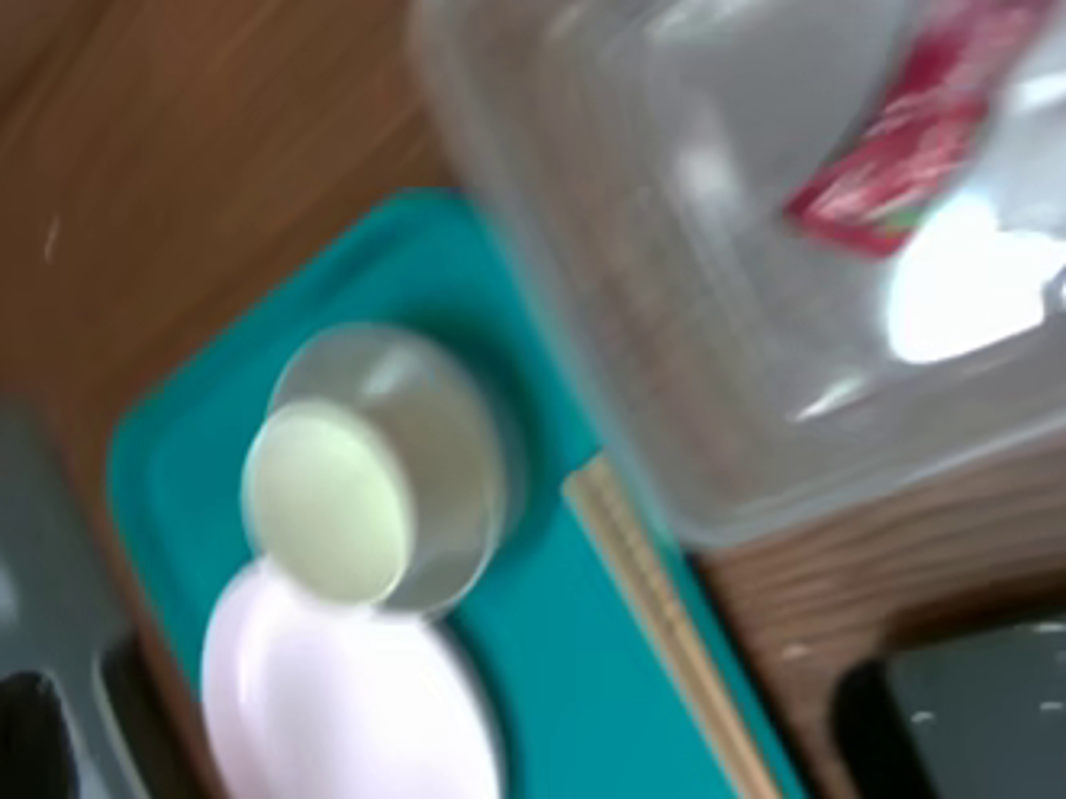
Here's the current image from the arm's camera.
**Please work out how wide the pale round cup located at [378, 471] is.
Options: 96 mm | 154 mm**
96 mm

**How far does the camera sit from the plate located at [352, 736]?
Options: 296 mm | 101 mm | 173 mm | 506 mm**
506 mm

